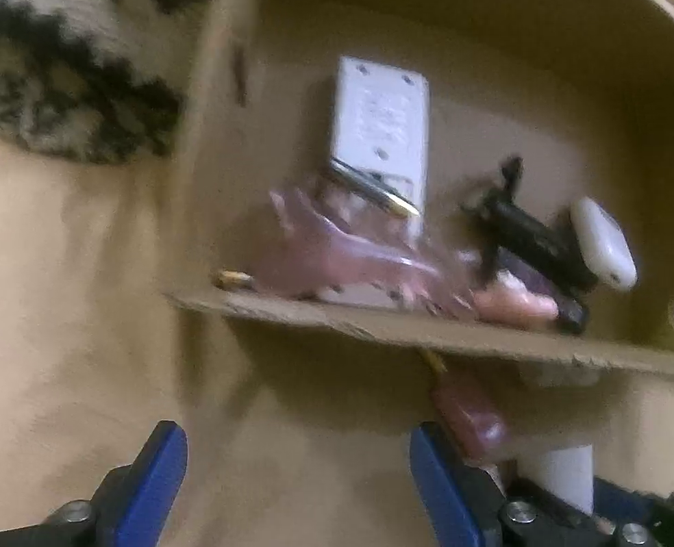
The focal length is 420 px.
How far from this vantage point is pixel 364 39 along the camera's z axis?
0.690 feet

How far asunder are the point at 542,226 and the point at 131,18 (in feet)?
0.759

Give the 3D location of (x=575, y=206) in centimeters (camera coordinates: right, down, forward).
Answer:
(14.1, -4.2, 21.9)

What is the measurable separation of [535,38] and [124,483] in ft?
0.943

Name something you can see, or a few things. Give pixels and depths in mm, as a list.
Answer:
- box (440,337): 112 mm
- furry black-and-white blanket (64,56): 154 mm
- pink bottle (468,412): 182 mm

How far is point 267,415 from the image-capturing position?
6.58 inches

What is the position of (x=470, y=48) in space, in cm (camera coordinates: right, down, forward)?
(8.4, -13.8, 22.3)

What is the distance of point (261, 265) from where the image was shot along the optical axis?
16.8cm

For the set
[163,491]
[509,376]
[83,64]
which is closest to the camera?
[163,491]

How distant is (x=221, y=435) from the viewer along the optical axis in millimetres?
159

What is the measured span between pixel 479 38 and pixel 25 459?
33.1cm

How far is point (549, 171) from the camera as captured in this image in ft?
0.755

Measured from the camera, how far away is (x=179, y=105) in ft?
0.609

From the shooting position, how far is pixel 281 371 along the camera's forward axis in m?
0.175

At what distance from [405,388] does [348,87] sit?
14.2 centimetres

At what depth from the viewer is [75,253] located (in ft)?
0.569

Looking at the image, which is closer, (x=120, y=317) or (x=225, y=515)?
(x=225, y=515)

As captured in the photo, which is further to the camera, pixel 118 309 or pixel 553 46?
pixel 553 46
